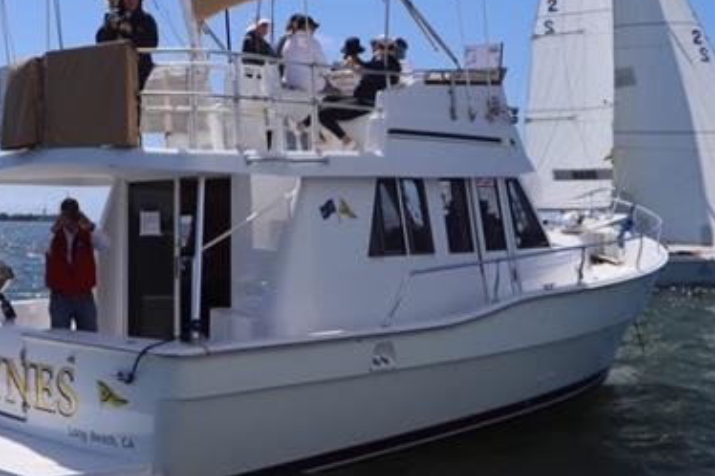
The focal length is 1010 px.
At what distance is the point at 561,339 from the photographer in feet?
36.0

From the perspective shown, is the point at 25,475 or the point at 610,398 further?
the point at 610,398

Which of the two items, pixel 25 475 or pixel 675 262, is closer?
pixel 25 475

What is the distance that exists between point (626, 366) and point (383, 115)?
23.7 feet

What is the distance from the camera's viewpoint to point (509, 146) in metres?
11.5

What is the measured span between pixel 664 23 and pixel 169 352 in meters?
22.4

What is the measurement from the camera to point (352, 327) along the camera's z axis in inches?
358

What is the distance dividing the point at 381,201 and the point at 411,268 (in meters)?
0.72

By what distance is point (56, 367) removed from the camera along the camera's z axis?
808 centimetres

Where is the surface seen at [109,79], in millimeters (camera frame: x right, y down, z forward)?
(-1948, -1250, 7934)

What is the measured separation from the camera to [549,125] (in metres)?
25.8

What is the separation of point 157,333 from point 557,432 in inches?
169

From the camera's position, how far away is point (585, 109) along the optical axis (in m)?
25.1

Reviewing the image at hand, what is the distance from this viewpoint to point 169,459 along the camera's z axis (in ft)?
25.3

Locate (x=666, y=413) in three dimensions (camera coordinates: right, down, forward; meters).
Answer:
(3.59, 2.04, 11.87)

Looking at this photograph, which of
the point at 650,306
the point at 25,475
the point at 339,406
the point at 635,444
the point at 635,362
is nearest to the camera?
the point at 25,475

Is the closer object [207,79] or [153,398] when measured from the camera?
[153,398]

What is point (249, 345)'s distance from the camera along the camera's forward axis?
787 cm

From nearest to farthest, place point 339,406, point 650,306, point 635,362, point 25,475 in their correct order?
point 25,475
point 339,406
point 635,362
point 650,306

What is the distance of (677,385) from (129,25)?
28.9 feet

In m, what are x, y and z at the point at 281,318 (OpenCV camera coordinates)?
(-0.65, 0.68, 8.68)

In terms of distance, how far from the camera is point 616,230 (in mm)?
16317

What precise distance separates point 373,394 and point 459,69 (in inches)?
149
